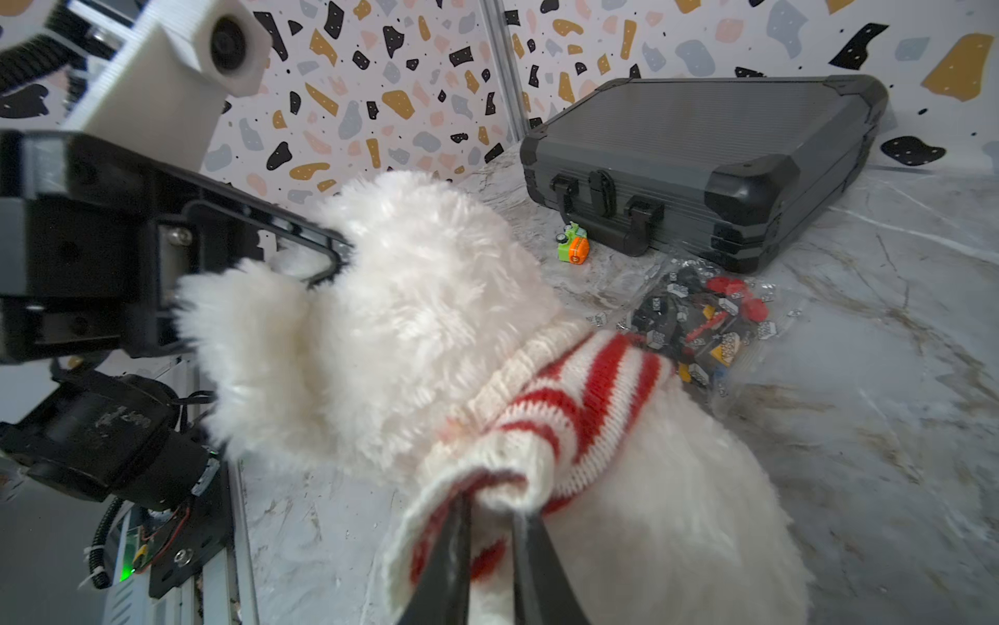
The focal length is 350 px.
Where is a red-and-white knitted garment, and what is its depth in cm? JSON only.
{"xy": [546, 448], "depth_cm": 8.4}
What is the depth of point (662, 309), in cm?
29.8
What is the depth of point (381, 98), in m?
0.650
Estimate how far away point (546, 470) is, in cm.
8.1
